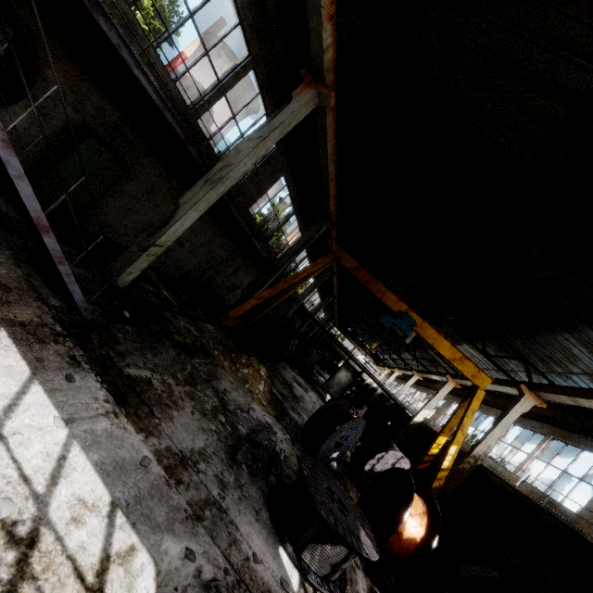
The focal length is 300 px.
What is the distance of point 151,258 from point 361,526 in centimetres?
784

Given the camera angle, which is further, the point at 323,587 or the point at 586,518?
the point at 586,518

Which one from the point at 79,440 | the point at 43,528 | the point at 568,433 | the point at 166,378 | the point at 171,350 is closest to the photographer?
the point at 43,528

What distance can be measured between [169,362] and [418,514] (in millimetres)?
6787

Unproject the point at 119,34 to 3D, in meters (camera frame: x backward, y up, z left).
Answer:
(-4.71, 4.16, 2.82)

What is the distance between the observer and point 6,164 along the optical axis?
3.13m

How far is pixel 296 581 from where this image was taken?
4527mm

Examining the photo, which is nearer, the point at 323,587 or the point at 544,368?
the point at 323,587

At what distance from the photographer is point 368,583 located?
243 inches

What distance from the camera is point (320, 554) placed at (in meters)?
4.94

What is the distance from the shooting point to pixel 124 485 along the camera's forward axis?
349 cm

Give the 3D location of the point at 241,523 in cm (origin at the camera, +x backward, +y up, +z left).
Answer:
(-455, -349, 85)

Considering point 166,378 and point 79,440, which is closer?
point 79,440

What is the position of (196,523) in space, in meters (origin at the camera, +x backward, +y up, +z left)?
(-3.90, -2.98, 1.31)

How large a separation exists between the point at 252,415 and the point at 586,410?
16082mm

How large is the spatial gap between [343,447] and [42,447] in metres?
8.90

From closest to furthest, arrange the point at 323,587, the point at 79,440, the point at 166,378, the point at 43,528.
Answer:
1. the point at 43,528
2. the point at 79,440
3. the point at 323,587
4. the point at 166,378

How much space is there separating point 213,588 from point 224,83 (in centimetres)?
1165

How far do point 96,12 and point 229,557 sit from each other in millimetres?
7869

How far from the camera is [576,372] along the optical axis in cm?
1240

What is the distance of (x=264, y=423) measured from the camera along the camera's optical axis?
341 inches

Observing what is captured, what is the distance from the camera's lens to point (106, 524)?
2980 mm

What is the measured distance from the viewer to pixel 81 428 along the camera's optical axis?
363 centimetres
